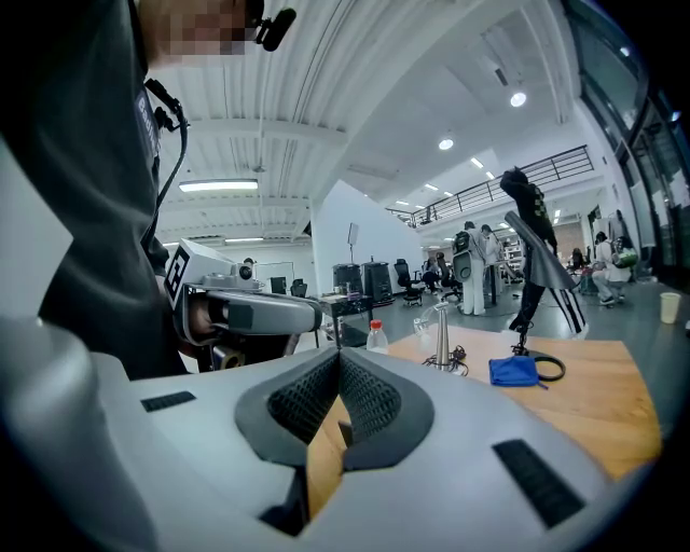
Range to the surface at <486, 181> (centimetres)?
~378.8 centimetres.
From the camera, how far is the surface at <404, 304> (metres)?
~3.498 metres.
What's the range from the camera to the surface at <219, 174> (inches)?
~75.0 inches.
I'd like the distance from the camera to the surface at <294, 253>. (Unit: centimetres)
~464.2 centimetres.
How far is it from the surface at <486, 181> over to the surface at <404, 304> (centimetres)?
~477.8 centimetres.
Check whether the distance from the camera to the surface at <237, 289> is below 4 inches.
No.
